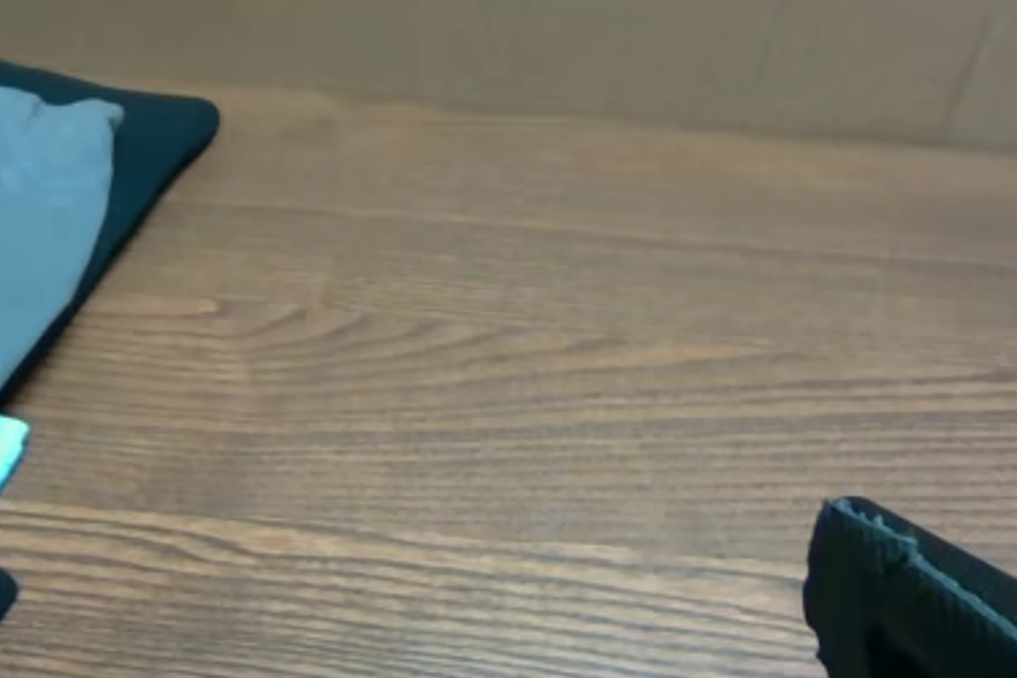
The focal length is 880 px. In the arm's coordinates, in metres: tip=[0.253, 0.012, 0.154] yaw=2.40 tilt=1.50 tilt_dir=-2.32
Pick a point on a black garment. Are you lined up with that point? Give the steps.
Black garment: at (166, 131)
Going straight down, the gripper lands: below the image
Offset right in the image ≈ -0.120 m
Offset up in the image ≈ 0.396 m
Image right, in the arm's axes = (cos(yaw), sin(yaw)) = (cos(2.40), sin(2.40)) = (-0.737, 0.675)
Image up, in the arm's axes = (-sin(yaw), cos(yaw)) = (-0.675, -0.737)
Move = offset right × image right + offset up × image up = -0.120 × (-0.737, 0.675) + 0.396 × (-0.675, -0.737) = (-0.179, -0.373) m
New position = tip + move = (0.253, 0.012) + (-0.179, -0.373) = (0.074, -0.361) m
Distance to move = √((-0.179)² + (-0.373)²) = 0.414 m
Lined up (within 0.02 m)? 0.414 ≥ 0.02, so no
